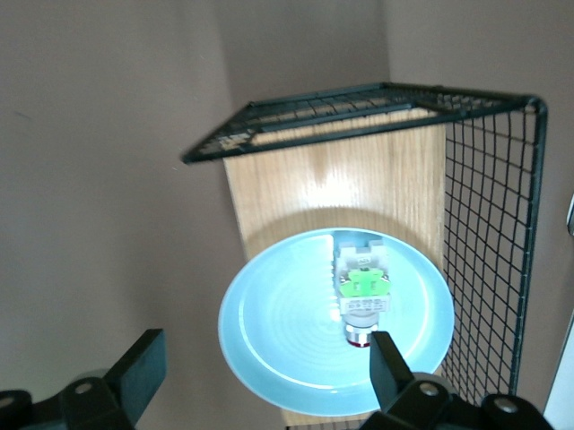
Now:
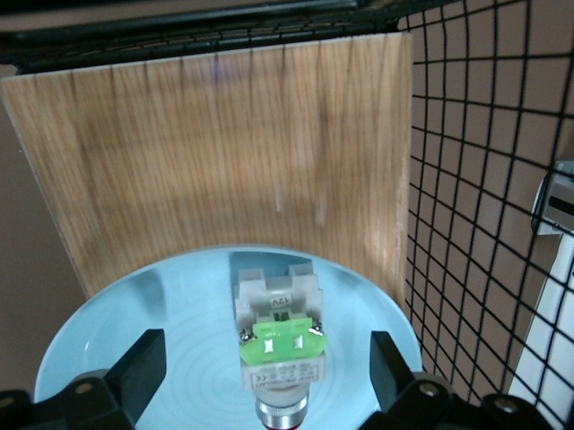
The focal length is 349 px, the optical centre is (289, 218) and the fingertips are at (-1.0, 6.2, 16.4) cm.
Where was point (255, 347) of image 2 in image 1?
[349, 286]
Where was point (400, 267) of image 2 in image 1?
[440, 246]
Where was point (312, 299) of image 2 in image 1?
[383, 260]
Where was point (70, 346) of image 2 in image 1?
[237, 290]
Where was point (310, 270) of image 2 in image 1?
[382, 243]
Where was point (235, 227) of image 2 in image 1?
[336, 218]
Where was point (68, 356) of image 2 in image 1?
[235, 296]
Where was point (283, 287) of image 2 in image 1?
[366, 252]
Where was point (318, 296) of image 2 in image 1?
[386, 259]
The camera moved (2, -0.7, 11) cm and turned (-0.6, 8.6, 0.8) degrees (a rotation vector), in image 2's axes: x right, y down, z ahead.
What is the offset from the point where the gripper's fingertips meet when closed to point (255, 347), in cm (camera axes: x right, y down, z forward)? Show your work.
Same point in image 1: (349, 286)
Lens distortion: small
Without the rotation = (349, 286) rotated by (0.6, -8.6, -0.8) degrees = (297, 281)
Disparity in y = 281 − 347 = -66 px
Pixels from centre = 281 − 218 = 63 px
Depth = (focal length × move down − pixels from centre × move ahead) / disparity = (349 × (-0.7) − 63 × 11) / (-66) = (-244.3 − 693) / (-66) = -937.3 / (-66) = 14.2 cm
Right of the camera = (x − centre x) × depth / focal length = (255 − 289) × 14.2 / 349 = -1.4 cm
Down from the camera = (y − centre y) × depth / focal length = (347 − 218) × 14.2 / 349 = 5.2 cm
From the fingertips = (right, down, depth) − fingertips = (-1.4, 5.2, 14.2) − (-1.0, 6.2, 16.4) = (-0.4, -1.0, -2.2) cm
Would closing now pinch that exact spot? maybe
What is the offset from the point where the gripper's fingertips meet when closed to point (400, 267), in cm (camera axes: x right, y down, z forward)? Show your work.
Same point in image 1: (440, 246)
Lens distortion: small
Without the rotation = (440, 246) rotated by (0.6, -8.6, -0.8) degrees = (381, 239)
Disparity in y = 239 − 267 = -28 px
Pixels from centre = 239 − 218 = 21 px
Depth = (focal length × move down − pixels from centre × move ahead) / disparity = (349 × (-0.7) − 21 × 11) / (-28) = (-244.3 − 231) / (-28) = -475.3 / (-28) = 17.0 cm
Right of the camera = (x − centre x) × depth / focal length = (400 − 289) × 17.0 / 349 = 5.4 cm
Down from the camera = (y − centre y) × depth / focal length = (267 − 218) × 17.0 / 349 = 2.4 cm
From the fingertips = (right, down, depth) − fingertips = (5.4, 2.4, 17.0) − (-1.0, 6.2, 16.4) = (6.4, -3.8, 0.6) cm
Would closing now pinch that exact spot? no
